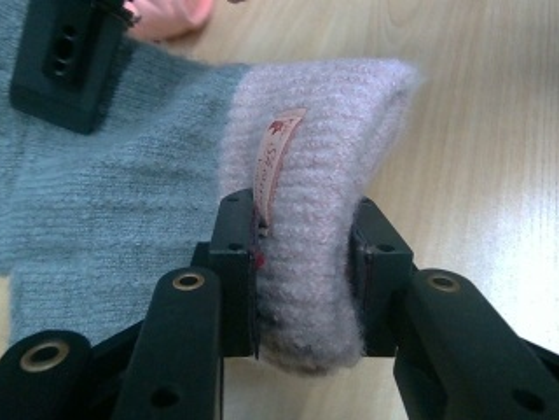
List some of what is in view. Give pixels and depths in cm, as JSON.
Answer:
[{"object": "grey glove", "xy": [105, 200], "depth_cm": 12.1}]

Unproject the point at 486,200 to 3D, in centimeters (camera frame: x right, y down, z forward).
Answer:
(9.2, -0.4, 17.3)

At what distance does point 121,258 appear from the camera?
0.385ft

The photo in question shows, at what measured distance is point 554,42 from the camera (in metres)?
0.21

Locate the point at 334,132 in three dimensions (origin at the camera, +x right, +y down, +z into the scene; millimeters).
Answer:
(14, -19, 95)

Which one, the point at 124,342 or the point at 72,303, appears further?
the point at 72,303

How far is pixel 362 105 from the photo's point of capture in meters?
0.10

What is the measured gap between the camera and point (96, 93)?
0.12 m

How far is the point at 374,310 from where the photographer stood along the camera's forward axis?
7.9cm

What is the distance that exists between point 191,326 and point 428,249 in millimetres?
134

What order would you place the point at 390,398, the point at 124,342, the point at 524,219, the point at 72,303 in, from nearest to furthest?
1. the point at 124,342
2. the point at 72,303
3. the point at 390,398
4. the point at 524,219

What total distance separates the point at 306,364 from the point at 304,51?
21.1cm

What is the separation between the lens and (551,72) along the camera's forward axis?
0.20 meters

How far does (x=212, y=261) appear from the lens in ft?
0.25

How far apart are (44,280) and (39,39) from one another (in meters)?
0.07

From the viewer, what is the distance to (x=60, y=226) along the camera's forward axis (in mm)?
116

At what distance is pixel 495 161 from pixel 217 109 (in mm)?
131

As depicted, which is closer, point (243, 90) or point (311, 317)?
point (311, 317)
